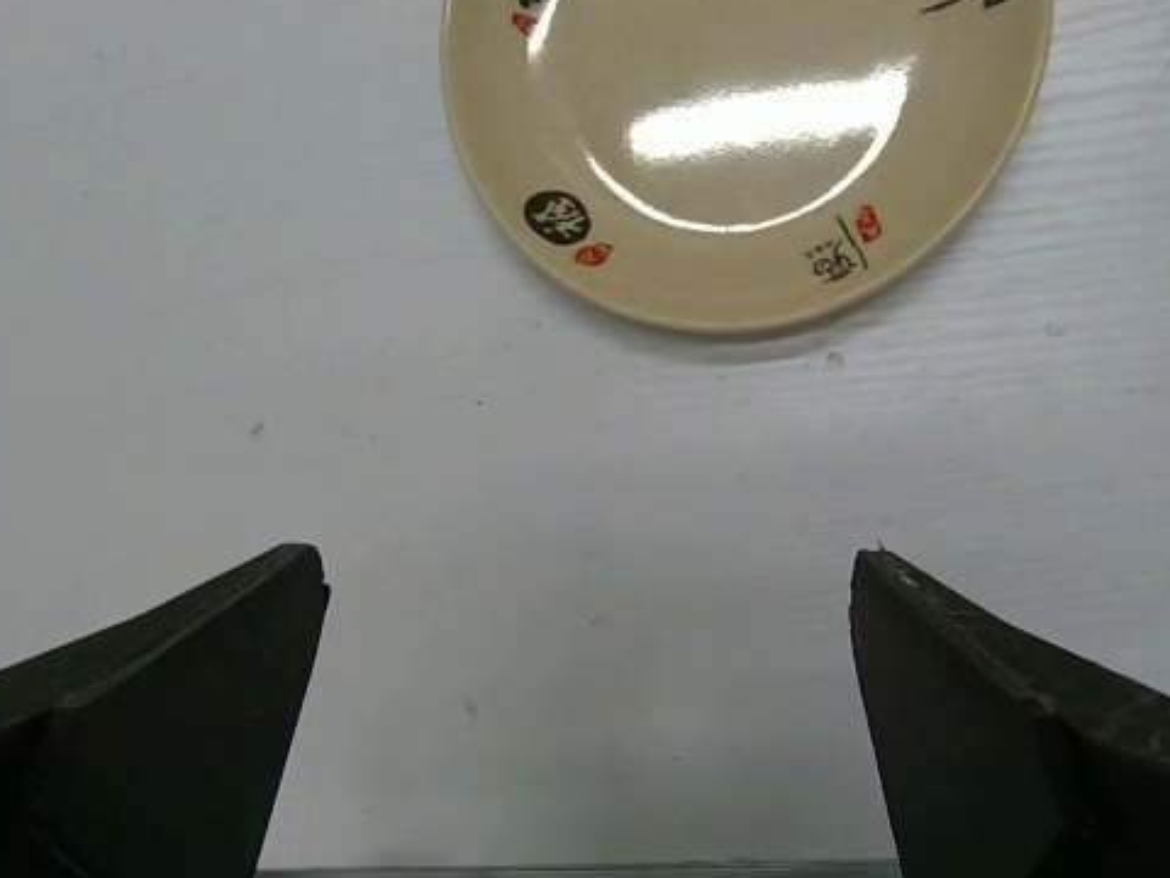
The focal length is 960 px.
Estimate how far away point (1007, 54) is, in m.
0.227
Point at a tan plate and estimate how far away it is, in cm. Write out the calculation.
Location: (739, 86)
Opposite edges: (447, 99), (1032, 99)
Apparent size = 1032 - 447 = 585 px
Real size ≈ 14.7 cm
Depth = focal length × real size / apparent size = 960 × 14.7 / 585 = 24.1 cm
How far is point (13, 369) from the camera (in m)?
0.306
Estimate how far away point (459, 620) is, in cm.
27.3
